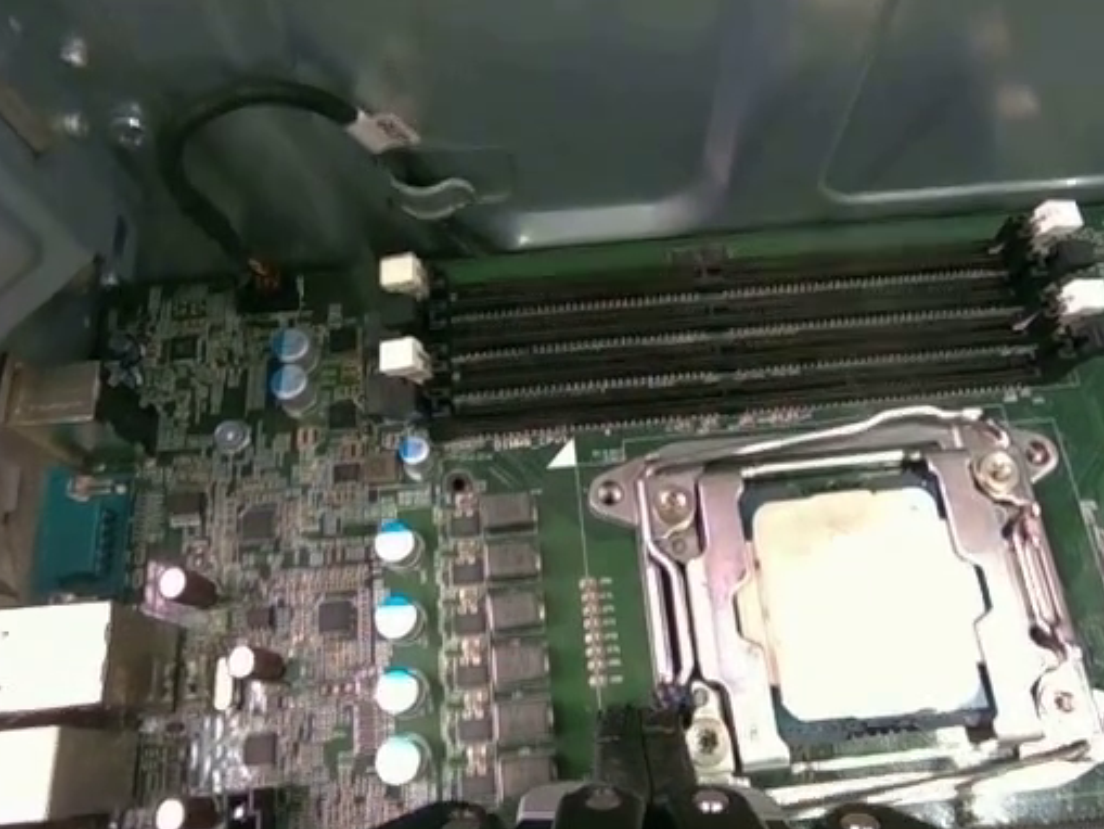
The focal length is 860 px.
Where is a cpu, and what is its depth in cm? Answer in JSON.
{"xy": [851, 595], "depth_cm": 17.0}
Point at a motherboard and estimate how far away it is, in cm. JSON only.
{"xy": [528, 530], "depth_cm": 18.1}
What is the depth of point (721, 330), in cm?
19.9
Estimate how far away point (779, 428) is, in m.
0.191
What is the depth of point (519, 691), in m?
0.169
